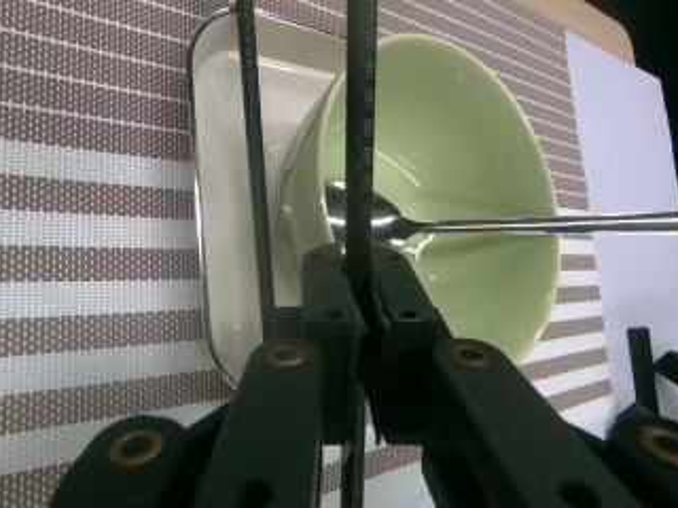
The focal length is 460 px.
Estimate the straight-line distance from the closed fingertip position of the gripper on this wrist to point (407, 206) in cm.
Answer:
11.4

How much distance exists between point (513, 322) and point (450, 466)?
0.13 m

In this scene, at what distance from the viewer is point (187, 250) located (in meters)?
0.17

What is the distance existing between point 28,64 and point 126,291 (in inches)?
3.20

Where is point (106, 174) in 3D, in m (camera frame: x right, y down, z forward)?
(-0.081, -0.028, 0.154)

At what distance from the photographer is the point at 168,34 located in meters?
0.17

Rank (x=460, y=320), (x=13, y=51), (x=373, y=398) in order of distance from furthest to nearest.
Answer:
(x=460, y=320) → (x=13, y=51) → (x=373, y=398)

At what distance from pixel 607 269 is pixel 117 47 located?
36.5 cm

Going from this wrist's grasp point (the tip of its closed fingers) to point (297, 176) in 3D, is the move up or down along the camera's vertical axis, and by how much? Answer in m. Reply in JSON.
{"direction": "up", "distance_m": 0.031}

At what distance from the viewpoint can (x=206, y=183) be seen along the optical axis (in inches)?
6.85

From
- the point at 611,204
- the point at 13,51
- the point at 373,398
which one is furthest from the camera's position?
the point at 611,204

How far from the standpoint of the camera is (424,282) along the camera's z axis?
0.22m

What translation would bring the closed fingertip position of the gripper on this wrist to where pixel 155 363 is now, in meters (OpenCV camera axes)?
(-0.066, 0.031, 0.042)

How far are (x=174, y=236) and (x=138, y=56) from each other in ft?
0.23

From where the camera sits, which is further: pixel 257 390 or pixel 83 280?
pixel 83 280

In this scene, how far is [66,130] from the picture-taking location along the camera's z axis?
0.15 m

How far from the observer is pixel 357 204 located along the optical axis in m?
0.09

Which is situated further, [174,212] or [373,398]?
[174,212]

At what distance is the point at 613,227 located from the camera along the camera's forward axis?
0.20 meters

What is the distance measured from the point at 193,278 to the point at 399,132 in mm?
108

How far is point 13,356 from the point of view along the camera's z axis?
0.431 feet

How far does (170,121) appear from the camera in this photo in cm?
17.1

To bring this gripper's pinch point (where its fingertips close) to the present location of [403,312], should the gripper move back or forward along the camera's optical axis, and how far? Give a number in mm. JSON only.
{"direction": "back", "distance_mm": 34}

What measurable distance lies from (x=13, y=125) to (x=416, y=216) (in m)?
0.16

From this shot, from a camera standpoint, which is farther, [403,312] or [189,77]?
[189,77]

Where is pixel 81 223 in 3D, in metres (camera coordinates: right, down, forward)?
(-0.086, -0.010, 0.147)

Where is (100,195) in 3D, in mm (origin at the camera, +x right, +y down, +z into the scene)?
(-82, -20, 152)
